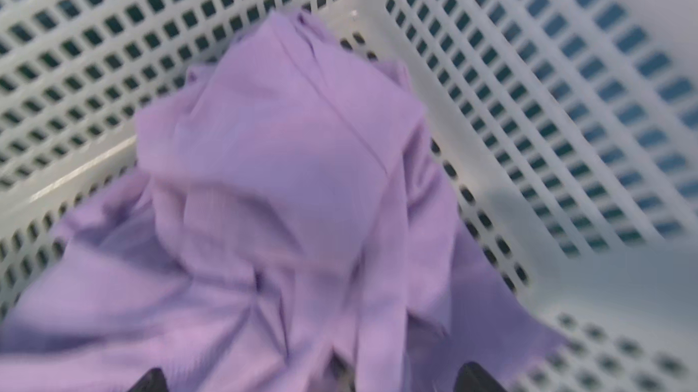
To bring the tool in line with the white basket at (x=610, y=136), nudge it right.
The forward distance from the fingertips along the gripper's axis to the white basket at (x=610, y=136) is 6.1 cm.
